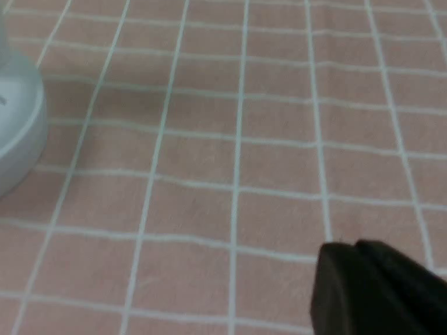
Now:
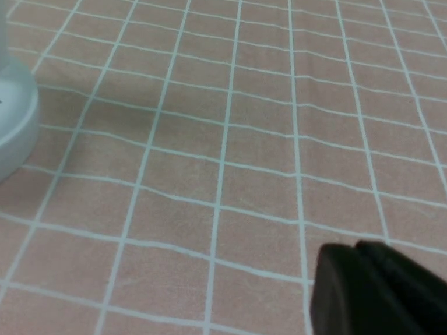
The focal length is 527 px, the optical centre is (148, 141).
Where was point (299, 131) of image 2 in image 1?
[319, 94]
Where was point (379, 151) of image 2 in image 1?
[405, 106]
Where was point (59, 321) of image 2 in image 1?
[82, 328]
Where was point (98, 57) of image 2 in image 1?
[103, 38]
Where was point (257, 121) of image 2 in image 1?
[273, 89]
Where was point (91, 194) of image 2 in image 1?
[105, 189]
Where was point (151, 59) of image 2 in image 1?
[157, 32]
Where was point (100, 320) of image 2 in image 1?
[123, 326]
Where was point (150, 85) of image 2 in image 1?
[159, 63]
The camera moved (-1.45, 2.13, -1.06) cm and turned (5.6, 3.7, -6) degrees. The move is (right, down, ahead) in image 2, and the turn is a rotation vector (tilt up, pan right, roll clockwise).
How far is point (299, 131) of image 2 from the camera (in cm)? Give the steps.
Match in image 1: (319, 94)
Lens distortion: small
Corrected for the turn = (319, 94) rotated by (-5.6, -3.7, 6) degrees = (283, 162)
Parallax in y = 162 - 131 = 31 px
Pixels from centre = 162 - 141 = 21 px
Depth = (focal length * move down - pixels from centre * move ahead) / parallax = (527 * 2.13 - 21 * (-1.06)) / 31 = (1122.51 - (-22.26)) / 31 = 1144.77 / 31 = 36.9 cm
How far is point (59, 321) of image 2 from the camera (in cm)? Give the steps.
Match in image 1: (82, 328)
Lens distortion: small
Corrected for the turn = (82, 328) rotated by (-5.6, -3.7, 6) degrees = (21, 380)
Parallax in y = 380 - 321 = 59 px
Pixels from centre = 380 - 141 = 239 px
Depth = (focal length * move down - pixels from centre * move ahead) / parallax = (527 * 2.13 - 239 * (-1.06)) / 59 = (1122.51 - (-253.34)) / 59 = 1375.85 / 59 = 23.3 cm
